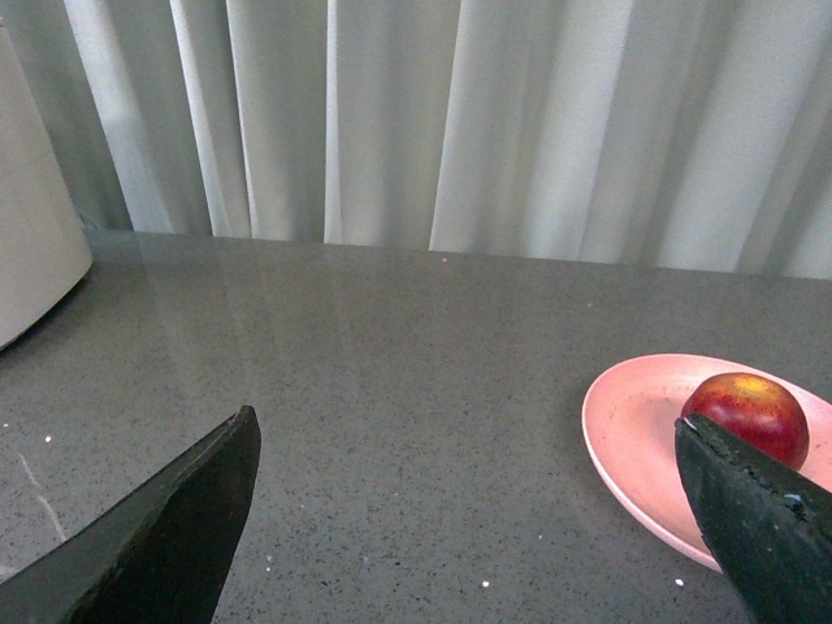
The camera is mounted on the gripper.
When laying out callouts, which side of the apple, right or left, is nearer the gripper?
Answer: left
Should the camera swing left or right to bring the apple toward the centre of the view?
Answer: right
